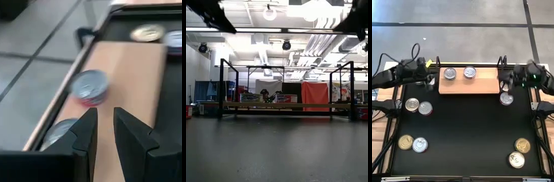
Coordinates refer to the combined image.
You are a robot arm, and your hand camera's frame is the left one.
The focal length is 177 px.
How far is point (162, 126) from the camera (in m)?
0.379
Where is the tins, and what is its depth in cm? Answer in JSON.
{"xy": [90, 86], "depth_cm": 39.4}
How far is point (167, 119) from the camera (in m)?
0.387
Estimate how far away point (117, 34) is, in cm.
63.1
